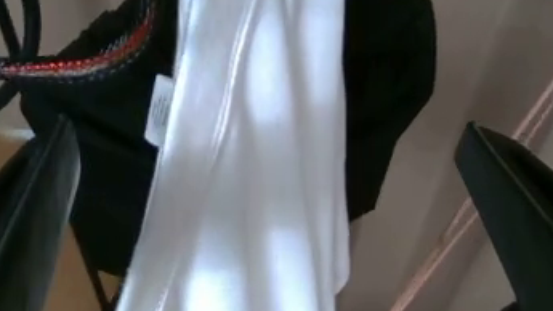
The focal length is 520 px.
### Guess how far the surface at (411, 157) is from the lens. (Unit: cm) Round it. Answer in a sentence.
The surface at (411, 157) has a depth from the camera of 89 cm.

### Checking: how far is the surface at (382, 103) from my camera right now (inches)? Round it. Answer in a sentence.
The camera sees the surface at (382, 103) at a depth of 25 in.

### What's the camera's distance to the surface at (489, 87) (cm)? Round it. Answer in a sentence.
The estimated depth of the surface at (489, 87) from the camera is 74 cm.

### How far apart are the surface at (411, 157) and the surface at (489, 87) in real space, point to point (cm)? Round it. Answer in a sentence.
Between the surface at (411, 157) and the surface at (489, 87), the distance is 19 cm.

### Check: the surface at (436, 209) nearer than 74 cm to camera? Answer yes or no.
No.

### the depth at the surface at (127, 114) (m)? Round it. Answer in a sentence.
From where the picture was taken, the surface at (127, 114) is about 0.55 m away.

